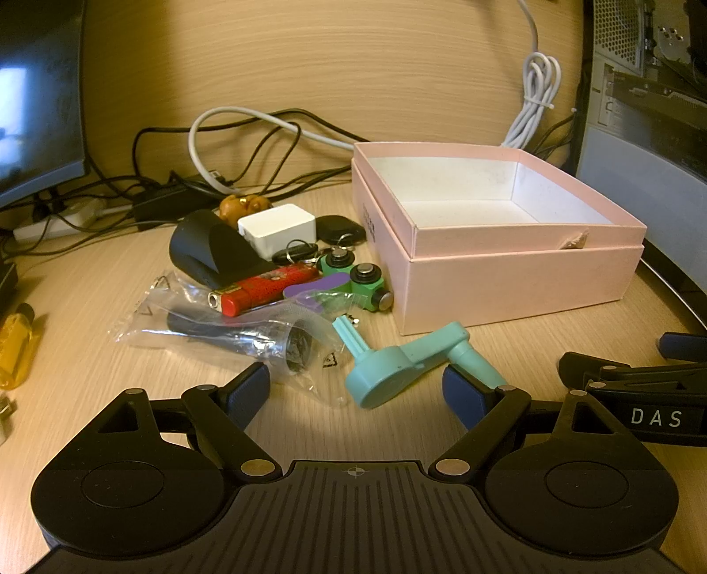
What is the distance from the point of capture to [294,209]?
0.272m

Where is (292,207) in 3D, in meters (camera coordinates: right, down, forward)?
(-0.052, -0.071, 0.274)

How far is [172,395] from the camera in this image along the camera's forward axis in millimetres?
149

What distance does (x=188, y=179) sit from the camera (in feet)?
1.100

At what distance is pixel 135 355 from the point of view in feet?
0.556

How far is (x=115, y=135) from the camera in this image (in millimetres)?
314

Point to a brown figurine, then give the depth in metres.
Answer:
(245, 204), 0.276 metres

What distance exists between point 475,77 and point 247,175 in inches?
12.08

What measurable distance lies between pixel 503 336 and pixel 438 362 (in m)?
0.055

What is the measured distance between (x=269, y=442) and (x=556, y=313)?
197 millimetres

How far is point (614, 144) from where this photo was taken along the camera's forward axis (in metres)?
0.241

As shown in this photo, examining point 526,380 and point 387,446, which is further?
point 526,380

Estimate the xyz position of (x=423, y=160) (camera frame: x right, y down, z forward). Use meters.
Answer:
(0.072, -0.132, 0.315)

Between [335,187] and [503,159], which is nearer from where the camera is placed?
[503,159]

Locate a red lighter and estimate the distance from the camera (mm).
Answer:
[265,292], 179 mm

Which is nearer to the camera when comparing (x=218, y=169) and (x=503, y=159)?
(x=503, y=159)

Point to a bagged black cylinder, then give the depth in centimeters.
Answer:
(234, 330), 16.0 centimeters

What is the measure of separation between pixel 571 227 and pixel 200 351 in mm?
228

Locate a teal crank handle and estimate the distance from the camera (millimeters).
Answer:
(407,361), 143 millimeters

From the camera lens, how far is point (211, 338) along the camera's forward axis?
165 mm

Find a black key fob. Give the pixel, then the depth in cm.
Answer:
[340,228], 26.9 cm

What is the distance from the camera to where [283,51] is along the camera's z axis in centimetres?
29.5

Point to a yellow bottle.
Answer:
(15, 344)
